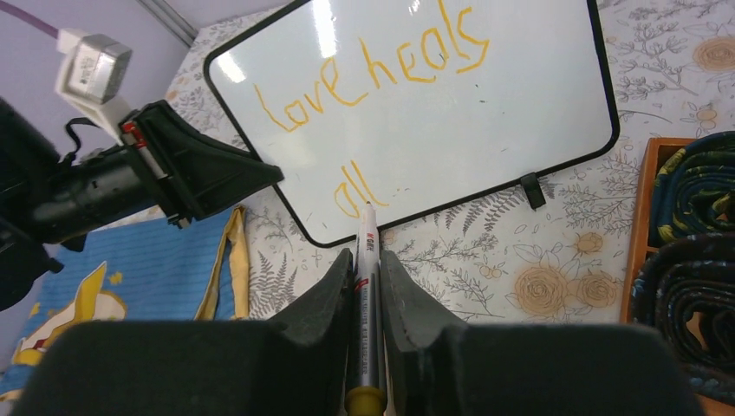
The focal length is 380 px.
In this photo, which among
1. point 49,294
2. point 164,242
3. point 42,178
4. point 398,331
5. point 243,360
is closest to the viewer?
point 243,360

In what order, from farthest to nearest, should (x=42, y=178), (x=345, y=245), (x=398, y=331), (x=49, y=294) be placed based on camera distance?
1. (x=49, y=294)
2. (x=345, y=245)
3. (x=42, y=178)
4. (x=398, y=331)

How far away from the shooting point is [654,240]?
9.82 inches

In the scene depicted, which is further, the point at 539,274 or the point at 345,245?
the point at 345,245

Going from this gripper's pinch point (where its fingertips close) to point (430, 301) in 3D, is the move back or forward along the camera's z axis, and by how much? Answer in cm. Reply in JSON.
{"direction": "back", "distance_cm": 5.6}

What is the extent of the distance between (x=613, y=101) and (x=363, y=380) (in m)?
0.301

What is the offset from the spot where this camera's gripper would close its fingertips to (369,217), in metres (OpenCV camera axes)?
(0.000, -0.015, 0.038)

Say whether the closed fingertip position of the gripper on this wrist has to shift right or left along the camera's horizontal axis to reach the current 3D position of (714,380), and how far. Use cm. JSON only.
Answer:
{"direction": "right", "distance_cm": 18.3}

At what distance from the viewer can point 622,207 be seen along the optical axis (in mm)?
310

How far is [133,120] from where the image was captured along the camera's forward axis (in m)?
0.286

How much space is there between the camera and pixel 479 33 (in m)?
0.277

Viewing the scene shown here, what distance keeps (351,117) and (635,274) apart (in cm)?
24.1

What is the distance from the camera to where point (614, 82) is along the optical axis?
0.358m

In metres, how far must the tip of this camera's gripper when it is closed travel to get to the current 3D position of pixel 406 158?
0.200

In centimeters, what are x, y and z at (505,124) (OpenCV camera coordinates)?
(11.0, -7.2, 30.7)

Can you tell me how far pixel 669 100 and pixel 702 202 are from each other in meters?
0.123

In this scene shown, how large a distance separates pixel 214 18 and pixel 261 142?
607 millimetres

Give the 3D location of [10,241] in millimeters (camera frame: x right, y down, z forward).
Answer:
(-270, 22, 278)

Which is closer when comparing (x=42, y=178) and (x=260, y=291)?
(x=42, y=178)

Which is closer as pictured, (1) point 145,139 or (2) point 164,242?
(1) point 145,139

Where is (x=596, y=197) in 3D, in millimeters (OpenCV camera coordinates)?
(195, -13, 322)

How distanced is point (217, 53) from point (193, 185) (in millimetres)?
115

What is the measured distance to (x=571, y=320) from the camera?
29.2 centimetres

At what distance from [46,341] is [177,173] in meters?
0.461

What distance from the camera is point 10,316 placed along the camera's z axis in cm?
61.2

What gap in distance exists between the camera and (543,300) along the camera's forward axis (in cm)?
30.7

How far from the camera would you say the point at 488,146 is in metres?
0.318
